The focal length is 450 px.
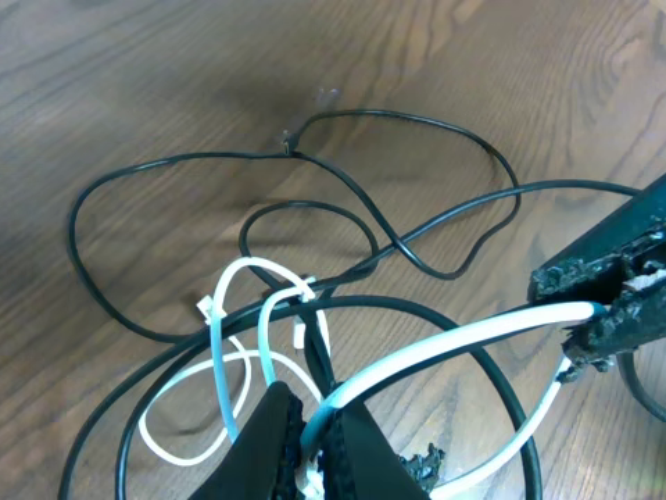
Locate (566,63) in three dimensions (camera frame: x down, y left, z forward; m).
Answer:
(-0.214, -0.267, 0.524)

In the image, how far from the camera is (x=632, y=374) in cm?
37.2

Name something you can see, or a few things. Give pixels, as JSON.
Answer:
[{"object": "white cord", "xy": [464, 338]}, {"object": "black cord", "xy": [72, 239]}]

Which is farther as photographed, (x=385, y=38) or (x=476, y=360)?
(x=385, y=38)

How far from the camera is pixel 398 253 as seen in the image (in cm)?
36.5

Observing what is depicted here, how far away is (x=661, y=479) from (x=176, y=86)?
48.8 cm

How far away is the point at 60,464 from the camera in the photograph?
0.250 m

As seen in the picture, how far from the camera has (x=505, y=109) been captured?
467 mm

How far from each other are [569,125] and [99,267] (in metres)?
0.468

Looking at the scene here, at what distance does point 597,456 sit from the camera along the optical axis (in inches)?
13.29

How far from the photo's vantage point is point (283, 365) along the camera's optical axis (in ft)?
1.004

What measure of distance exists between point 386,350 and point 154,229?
18.9 centimetres

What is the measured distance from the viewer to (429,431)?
12.35 inches

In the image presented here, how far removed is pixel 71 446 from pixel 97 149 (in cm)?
20.7

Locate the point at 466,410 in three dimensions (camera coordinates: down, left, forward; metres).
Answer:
(0.115, -0.096, 0.326)

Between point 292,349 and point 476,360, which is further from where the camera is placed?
point 476,360

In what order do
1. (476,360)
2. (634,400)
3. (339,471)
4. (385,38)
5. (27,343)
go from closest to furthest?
(339,471)
(27,343)
(476,360)
(634,400)
(385,38)

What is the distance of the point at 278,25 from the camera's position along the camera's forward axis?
0.431m
